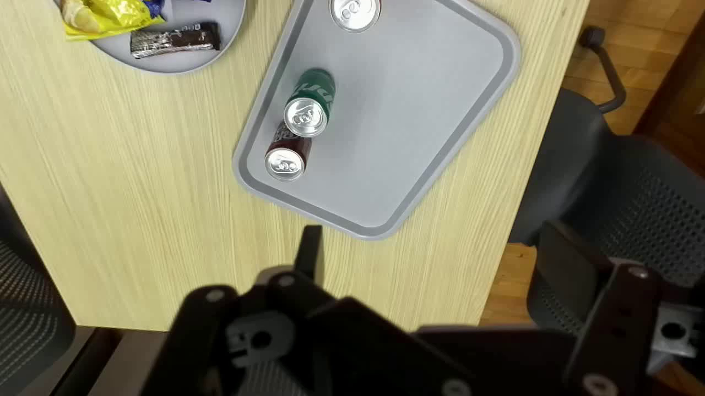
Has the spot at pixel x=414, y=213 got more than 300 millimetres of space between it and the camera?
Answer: yes
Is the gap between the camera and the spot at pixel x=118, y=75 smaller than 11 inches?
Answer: no
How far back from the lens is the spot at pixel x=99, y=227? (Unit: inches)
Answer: 30.4 inches
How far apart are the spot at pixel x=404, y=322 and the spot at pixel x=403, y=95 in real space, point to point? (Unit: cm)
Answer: 49.7 centimetres
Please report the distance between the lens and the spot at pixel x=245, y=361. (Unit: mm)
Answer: 115 millimetres
